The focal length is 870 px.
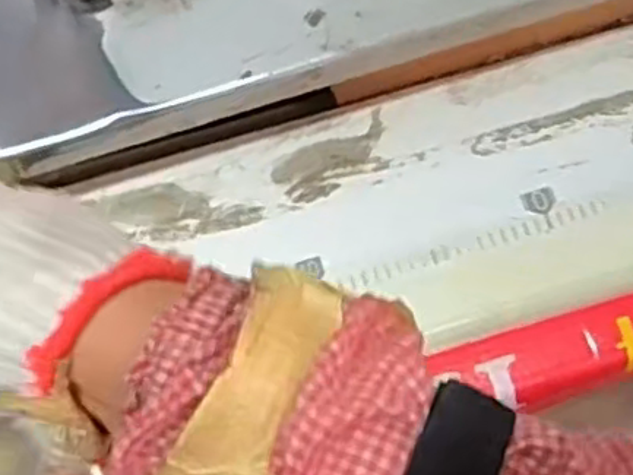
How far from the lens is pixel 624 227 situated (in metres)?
0.353

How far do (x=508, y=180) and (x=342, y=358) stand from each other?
168 millimetres

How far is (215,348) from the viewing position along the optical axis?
22.3cm

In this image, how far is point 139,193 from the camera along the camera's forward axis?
0.381m

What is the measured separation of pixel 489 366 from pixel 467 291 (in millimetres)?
33

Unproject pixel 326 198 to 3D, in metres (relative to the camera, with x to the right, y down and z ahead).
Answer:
(0.005, -0.017, 0.372)

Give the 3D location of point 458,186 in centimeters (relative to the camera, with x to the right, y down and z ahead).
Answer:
(6.1, -2.2, 36.9)

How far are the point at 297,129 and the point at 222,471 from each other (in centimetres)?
19.2

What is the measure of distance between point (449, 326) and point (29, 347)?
0.174 meters

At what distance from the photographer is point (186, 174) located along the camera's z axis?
38.2 centimetres

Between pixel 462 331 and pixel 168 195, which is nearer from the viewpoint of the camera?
pixel 462 331

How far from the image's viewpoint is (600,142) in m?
0.371

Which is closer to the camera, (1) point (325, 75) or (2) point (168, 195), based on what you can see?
(1) point (325, 75)

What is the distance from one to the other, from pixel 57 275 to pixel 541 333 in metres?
0.193

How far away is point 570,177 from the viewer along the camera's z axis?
0.365m

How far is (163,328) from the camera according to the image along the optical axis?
0.746 ft

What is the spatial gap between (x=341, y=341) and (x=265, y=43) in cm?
15.3

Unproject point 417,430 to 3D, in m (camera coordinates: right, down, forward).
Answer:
(0.026, 0.050, 0.225)

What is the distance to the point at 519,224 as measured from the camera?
360mm

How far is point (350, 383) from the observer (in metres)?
0.227
